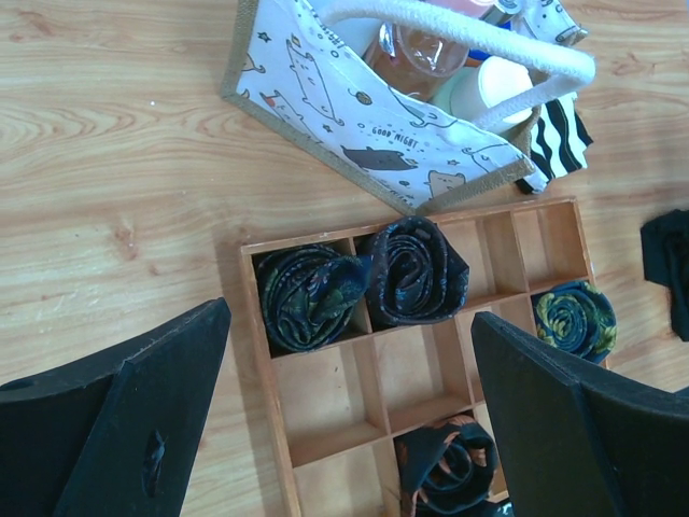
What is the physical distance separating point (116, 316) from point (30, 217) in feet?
0.311

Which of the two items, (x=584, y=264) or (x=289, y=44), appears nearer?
(x=289, y=44)

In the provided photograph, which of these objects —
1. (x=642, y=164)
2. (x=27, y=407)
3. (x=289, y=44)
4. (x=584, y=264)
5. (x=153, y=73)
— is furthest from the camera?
(x=642, y=164)

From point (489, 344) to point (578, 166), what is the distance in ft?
1.434

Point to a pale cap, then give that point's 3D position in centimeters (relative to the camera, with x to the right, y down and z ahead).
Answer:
(497, 86), at (9.6, -11.4, 27.2)

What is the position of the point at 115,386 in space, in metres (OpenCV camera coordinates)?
(-0.045, 0.024, 0.080)

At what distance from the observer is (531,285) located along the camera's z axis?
44.1cm

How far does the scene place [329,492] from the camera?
36.3 cm

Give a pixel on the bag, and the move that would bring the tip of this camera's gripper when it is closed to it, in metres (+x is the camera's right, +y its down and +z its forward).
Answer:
(355, 108), offset (0.004, -0.122, 0.132)

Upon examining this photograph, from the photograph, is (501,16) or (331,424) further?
(331,424)

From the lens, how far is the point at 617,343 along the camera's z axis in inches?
19.60

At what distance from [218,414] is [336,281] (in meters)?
0.146

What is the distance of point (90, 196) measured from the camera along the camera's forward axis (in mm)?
321

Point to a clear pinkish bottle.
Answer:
(418, 49)

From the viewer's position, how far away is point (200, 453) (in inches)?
13.06

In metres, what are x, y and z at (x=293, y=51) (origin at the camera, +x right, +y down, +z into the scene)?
(-0.038, -0.137, 0.271)

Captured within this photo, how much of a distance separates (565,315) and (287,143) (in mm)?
319

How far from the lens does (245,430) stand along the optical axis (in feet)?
1.133

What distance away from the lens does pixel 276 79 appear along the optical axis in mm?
318

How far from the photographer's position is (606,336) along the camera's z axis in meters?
0.413
